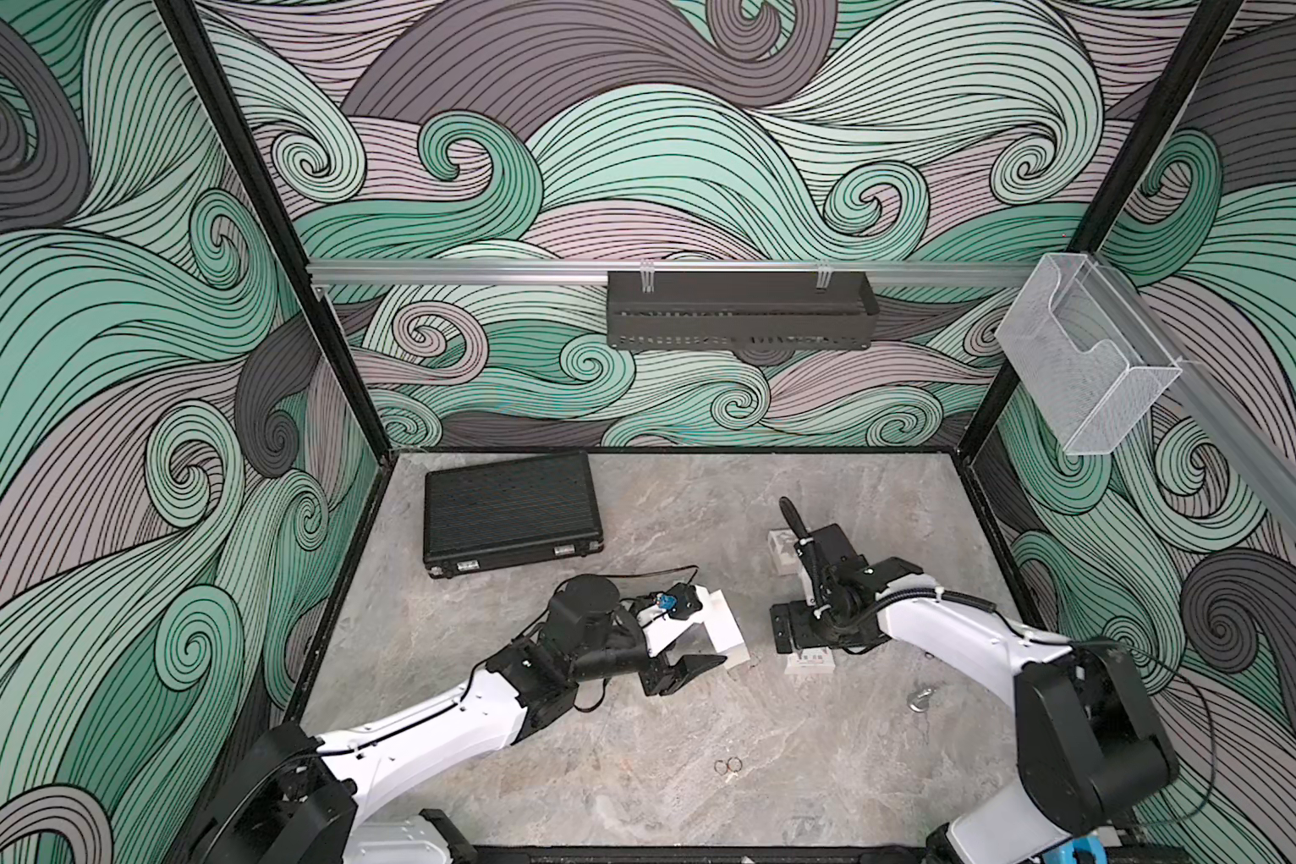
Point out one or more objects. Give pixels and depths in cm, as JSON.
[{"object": "black ribbed briefcase", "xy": [495, 514], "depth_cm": 104.8}, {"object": "black corner frame post", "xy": [331, 330], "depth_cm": 104.3}]
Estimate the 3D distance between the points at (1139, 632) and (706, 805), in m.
0.645
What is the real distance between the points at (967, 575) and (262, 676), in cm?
113.1
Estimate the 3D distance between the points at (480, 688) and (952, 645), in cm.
43.4
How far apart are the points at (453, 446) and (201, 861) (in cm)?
91.5
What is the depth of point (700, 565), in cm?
107.0
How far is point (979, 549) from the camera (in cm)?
108.7
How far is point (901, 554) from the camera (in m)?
1.087
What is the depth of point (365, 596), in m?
1.027
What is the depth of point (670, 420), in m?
1.220
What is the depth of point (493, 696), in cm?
57.0
